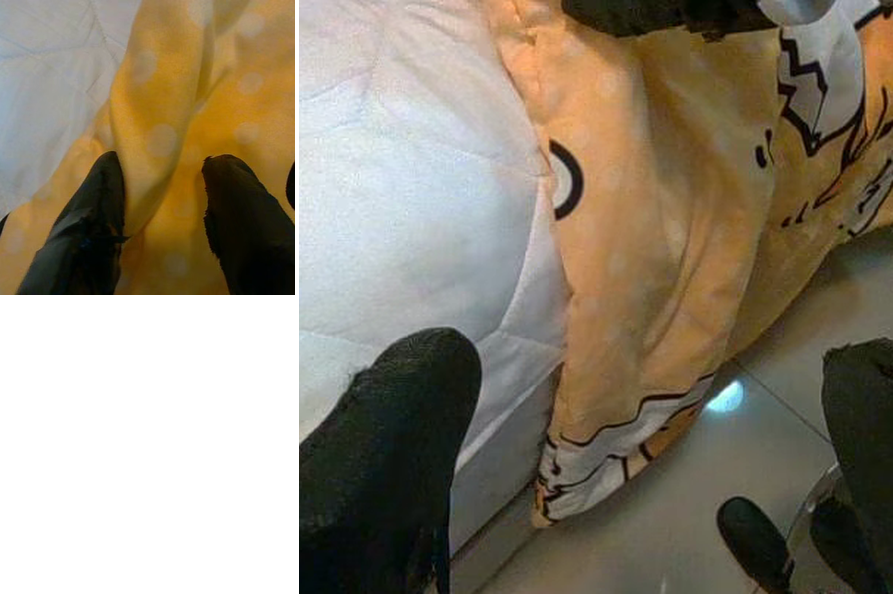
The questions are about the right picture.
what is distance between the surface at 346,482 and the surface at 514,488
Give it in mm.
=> About 421 millimetres
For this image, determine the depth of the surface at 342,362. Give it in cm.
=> About 25.3 centimetres
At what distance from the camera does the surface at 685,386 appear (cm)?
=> About 43.5 centimetres
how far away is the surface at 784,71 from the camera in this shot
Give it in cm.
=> About 34.1 centimetres
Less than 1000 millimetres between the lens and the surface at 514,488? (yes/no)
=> Yes
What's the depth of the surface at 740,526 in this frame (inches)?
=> About 29.0 inches
